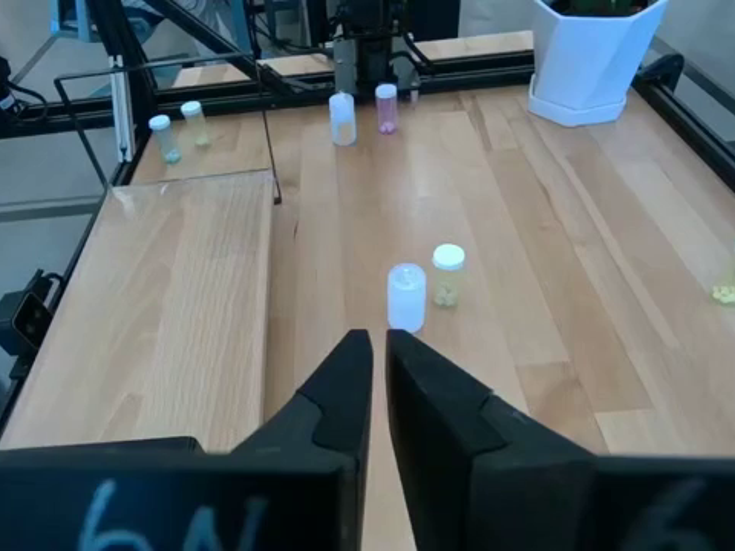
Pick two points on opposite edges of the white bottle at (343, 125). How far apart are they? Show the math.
True span ≈ 6.8 cm
Edge pixels: (341, 92), (345, 144)
Span in pixels = √((345 − 341)² + (144 − 92)²) = 52 px
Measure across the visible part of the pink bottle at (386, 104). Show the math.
True span ≈ 6.7 cm
Edge pixels: (385, 84), (389, 133)
Span in pixels = √((389 − 385)² + (133 − 84)²) = 49 px
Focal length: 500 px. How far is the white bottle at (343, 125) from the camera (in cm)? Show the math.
Depth = focal length × true span ÷ span in pixels = 500 × 6.8 ÷ 52 = 65.4 cm
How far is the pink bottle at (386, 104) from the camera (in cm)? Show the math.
Depth = focal length × true span ÷ span in pixels = 500 × 6.7 ÷ 49 = 68.4 cm
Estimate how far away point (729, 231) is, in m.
0.497
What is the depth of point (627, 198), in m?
0.548
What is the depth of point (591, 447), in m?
0.364
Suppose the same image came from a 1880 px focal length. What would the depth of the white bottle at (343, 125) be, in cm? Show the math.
Depth = focal length × true span ÷ span in pixels = 1880 × 6.8 ÷ 52 = 245.8 cm
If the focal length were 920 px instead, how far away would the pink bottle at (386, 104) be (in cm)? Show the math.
Depth = focal length × true span ÷ span in pixels = 920 × 6.7 ÷ 49 = 125.8 cm
